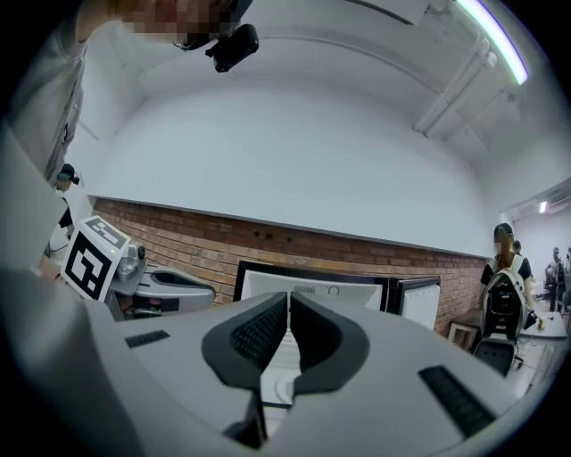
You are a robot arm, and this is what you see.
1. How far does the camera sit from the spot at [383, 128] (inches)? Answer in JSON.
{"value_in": 36.0}
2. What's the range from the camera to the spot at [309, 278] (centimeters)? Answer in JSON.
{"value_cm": 33.0}
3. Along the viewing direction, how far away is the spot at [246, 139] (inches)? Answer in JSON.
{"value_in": 30.7}
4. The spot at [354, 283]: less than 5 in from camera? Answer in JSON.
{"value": false}
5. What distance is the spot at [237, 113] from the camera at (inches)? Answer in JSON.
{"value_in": 33.2}
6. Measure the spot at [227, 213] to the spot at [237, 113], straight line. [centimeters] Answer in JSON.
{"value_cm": 85.1}
